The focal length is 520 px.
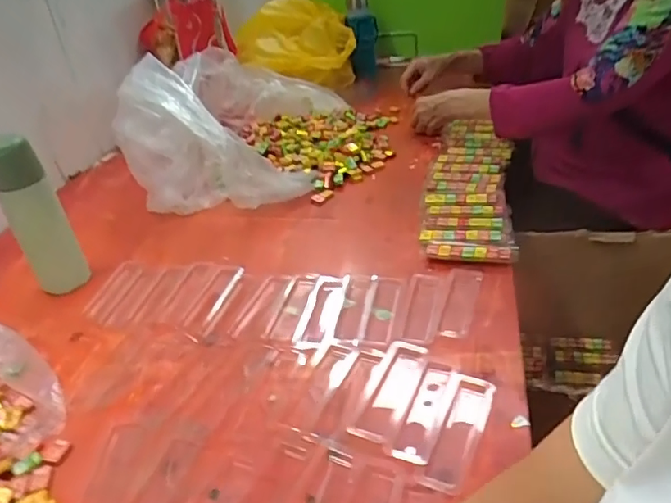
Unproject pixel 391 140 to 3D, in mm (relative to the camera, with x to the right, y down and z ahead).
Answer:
(121, -241, 1129)

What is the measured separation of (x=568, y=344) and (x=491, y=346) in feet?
1.680

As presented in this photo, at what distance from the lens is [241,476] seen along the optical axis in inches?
20.21

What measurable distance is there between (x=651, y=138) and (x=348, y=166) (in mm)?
637

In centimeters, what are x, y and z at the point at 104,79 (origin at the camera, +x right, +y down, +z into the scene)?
(-51.1, -38.1, 117.9)

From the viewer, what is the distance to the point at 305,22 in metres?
1.508

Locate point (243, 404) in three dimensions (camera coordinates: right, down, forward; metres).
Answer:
(-0.103, 0.172, 0.592)

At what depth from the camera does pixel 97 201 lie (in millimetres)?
989

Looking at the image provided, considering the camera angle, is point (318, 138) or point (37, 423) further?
point (318, 138)

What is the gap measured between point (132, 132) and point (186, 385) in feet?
1.786

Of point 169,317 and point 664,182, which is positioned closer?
point 169,317

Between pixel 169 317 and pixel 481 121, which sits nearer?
pixel 169 317

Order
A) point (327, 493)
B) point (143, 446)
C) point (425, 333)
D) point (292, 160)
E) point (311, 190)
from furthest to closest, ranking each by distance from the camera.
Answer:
point (292, 160) → point (311, 190) → point (425, 333) → point (143, 446) → point (327, 493)

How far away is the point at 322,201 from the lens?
95.7cm

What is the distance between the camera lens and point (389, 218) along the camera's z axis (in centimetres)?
91.7

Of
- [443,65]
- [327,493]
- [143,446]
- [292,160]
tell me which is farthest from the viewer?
[443,65]

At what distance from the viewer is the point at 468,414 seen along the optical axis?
53.6cm

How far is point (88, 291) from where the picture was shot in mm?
808

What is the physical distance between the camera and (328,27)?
1.386 meters

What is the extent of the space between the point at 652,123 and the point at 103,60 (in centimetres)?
117.5

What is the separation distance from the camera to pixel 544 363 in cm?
102.3

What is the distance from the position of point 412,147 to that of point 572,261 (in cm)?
39.1

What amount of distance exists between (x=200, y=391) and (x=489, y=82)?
46.75 inches
